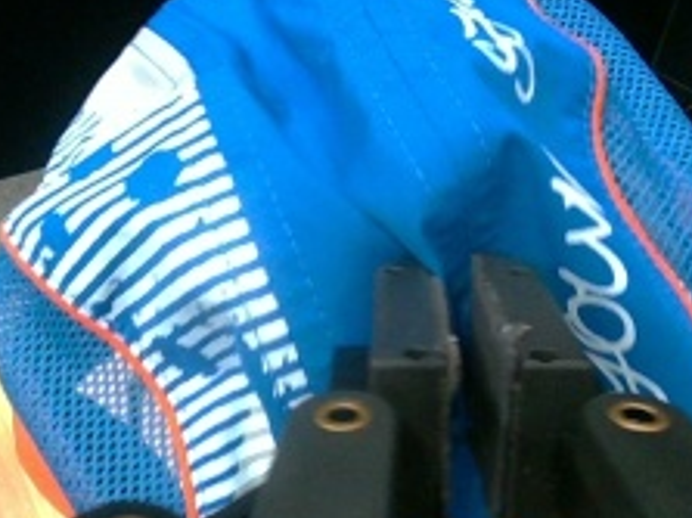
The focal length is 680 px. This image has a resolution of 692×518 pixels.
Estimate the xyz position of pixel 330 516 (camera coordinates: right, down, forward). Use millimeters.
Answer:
(-1, 22, 57)

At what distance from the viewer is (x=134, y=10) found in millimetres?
1137

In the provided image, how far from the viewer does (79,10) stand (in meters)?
1.10

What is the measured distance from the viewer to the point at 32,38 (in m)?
1.10

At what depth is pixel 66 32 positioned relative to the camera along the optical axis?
3.651ft

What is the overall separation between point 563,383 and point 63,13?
118.4cm

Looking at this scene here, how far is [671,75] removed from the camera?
1412 mm

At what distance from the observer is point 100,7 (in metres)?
1.11

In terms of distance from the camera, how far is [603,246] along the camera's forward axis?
0.357 feet

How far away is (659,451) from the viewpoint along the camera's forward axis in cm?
6.2

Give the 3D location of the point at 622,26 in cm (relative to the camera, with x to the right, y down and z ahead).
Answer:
(58.4, -49.0, 140.3)

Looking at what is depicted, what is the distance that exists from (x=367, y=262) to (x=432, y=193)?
0.59 inches

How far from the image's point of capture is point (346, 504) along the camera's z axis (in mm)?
58

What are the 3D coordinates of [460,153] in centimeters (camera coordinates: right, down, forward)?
(1.9, -1.7, 10.8)
